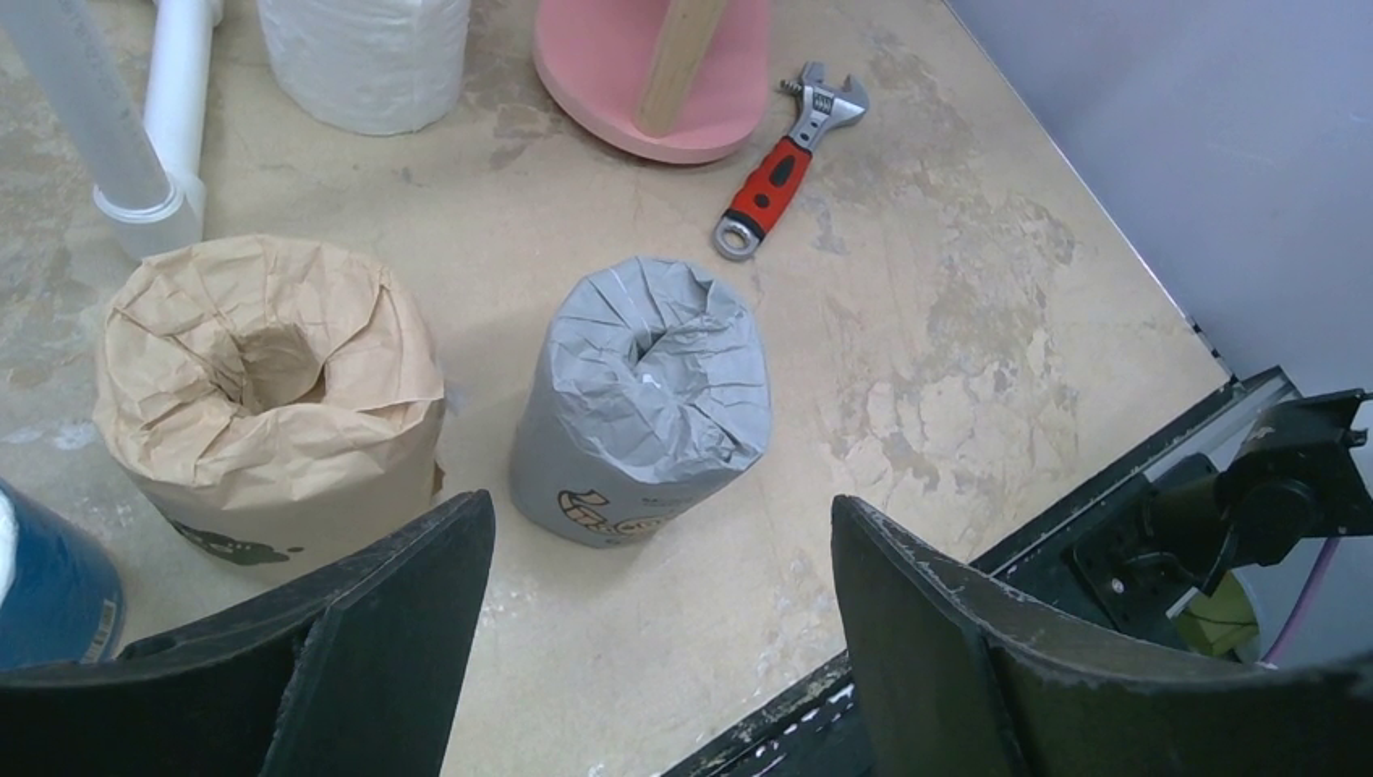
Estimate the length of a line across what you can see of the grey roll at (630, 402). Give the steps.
Real size: about 10.2 cm
Endpoints: (535, 372), (769, 446)
Apparent size = sqrt((769 - 535)^2 + (446 - 372)^2) = 245 px
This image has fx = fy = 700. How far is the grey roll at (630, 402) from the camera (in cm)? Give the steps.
Depth = focal length * real size / apparent size = 700 * 10.2 / 245 = 29.1 cm
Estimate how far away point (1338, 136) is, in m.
0.585
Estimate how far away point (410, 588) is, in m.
0.102
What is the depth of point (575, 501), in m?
0.316
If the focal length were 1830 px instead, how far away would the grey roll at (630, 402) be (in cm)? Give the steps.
Depth = focal length * real size / apparent size = 1830 * 10.2 / 245 = 76.2 cm
